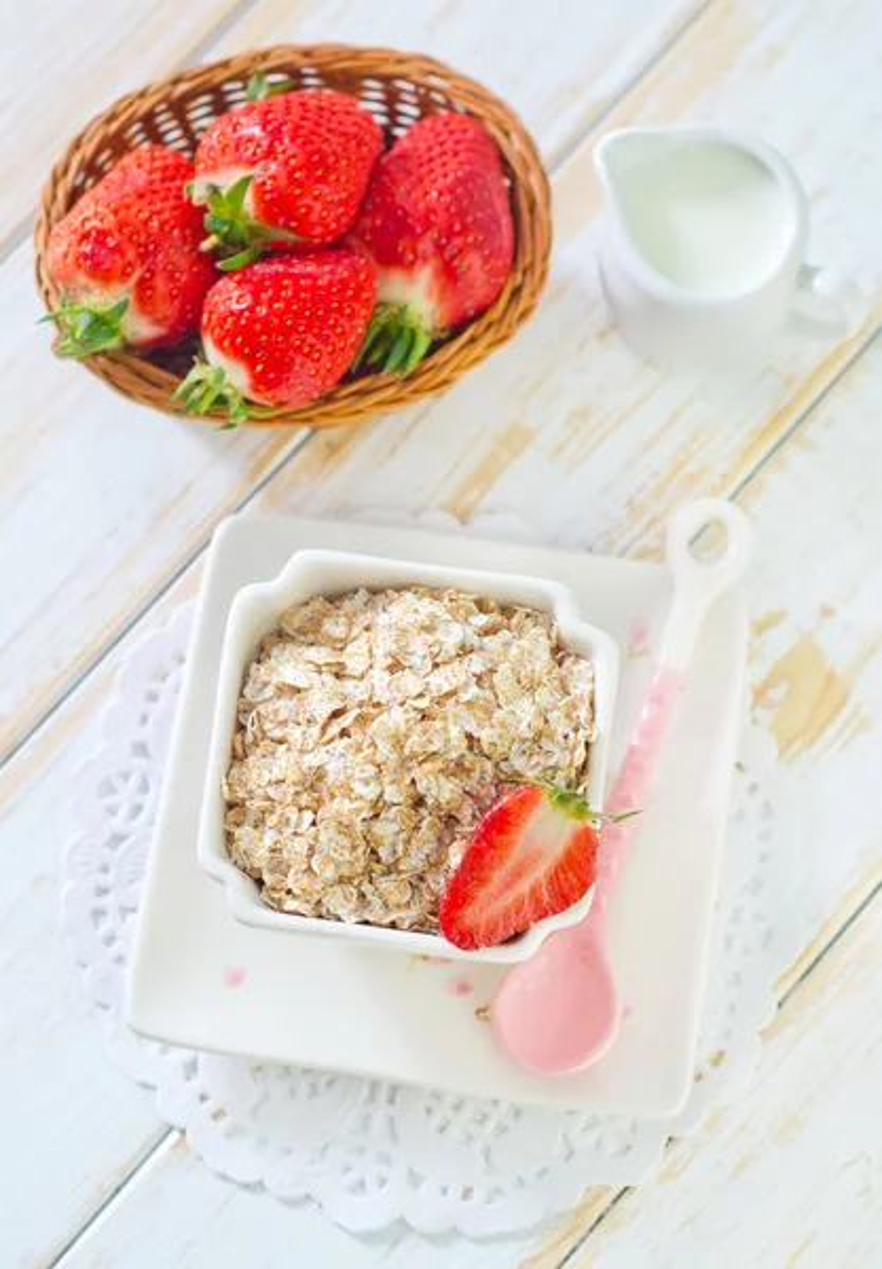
how far away is the white square bowl at pixel <381, 576> from the camera in this shot
Tell me briefly.
=> Somewhere near 53.5 centimetres.
How far is the white square plate at pixel <407, 990> from where the picture was taken? Tell me briefly.
=> The depth is 55.3 centimetres.
Can you tell how far the pink spoon at pixel <576, 957> is from the camera? Tell me briefly.
=> 55.3 centimetres, roughly.
How long would a straight line from the white square plate at pixel <407, 990> to the wicker basket at pixel <394, 113> be? Tell me briefly.
=> Around 22.0 centimetres.
